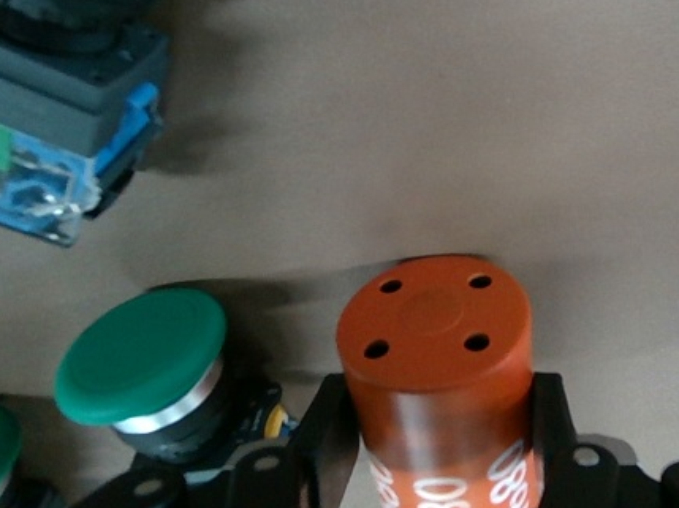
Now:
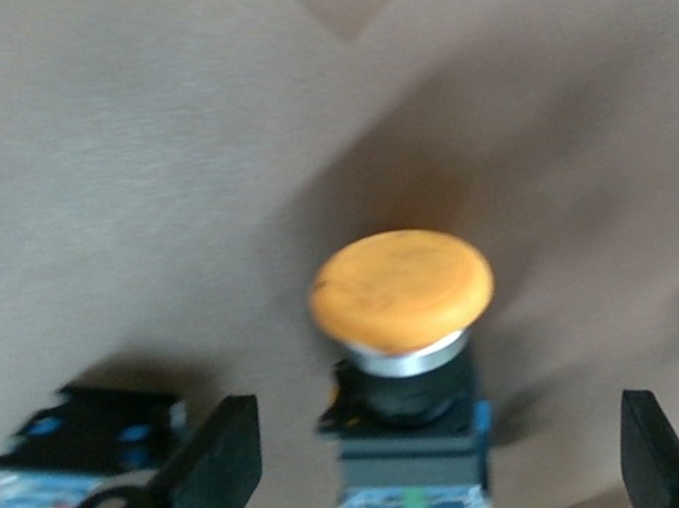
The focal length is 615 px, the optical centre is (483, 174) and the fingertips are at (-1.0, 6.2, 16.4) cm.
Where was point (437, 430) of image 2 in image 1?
[63, 64]
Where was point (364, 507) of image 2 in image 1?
out of view
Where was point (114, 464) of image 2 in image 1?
out of view
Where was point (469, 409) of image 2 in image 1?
[122, 68]
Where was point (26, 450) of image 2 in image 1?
out of view
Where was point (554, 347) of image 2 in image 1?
[274, 80]
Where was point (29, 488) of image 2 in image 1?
out of view
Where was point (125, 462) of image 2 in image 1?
out of view
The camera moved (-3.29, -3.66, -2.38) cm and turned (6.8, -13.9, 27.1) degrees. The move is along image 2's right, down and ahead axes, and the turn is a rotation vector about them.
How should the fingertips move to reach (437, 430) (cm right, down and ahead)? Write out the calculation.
In image 1: (63, 64)
Lens distortion: small
Corrected for the turn = (63, 64) rotated by (-6.8, 13.9, -27.1) degrees = (261, 291)
Shift in x = 261 − 437 = -176 px
Pixels from centre = 261 − 483 = -222 px
Depth = (focal length × move right − pixels from centre × move ahead) ÷ shift = (615 × (-3.29) − (-222) × (-2.38)) ÷ (-176) = (-2023.35 − 528.36) ÷ (-176) = -2551.71 ÷ (-176) = 14.5 cm
Right of the camera = (x − centre x) × depth ÷ focal length = (437 − 483) × 14.5 ÷ 615 = -1.1 cm
Down from the camera = (y − centre y) × depth ÷ focal length = (430 − 174) × 14.5 ÷ 615 = 6.0 cm
Offset = (right, down, depth) − fingertips = (-1.1, 6.0, 14.5) − (-1.0, 6.2, 16.4) = (-0.1, -0.2, -1.9) cm
If I closed now, would that point be between the fingertips? yes
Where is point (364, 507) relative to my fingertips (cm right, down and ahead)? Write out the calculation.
In image 1: out of view, so can't triangulate
Depth ≈ 15.0 cm
Right of the camera = (x − centre x) × depth ÷ focal length = (364 − 483) × 15.0 ÷ 615 = -2.9 cm
Down from the camera = (y − centre y) × depth ÷ focal length = (507 − 174) × 15.0 ÷ 615 = 8.1 cm
Offset = (right, down, depth) − fingertips = (-2.9, 8.1, 15.0) − (-1.0, 6.2, 16.4) = (-1.9, 1.9, -1.4) cm
If I closed now, would that point be between the fingertips? maybe
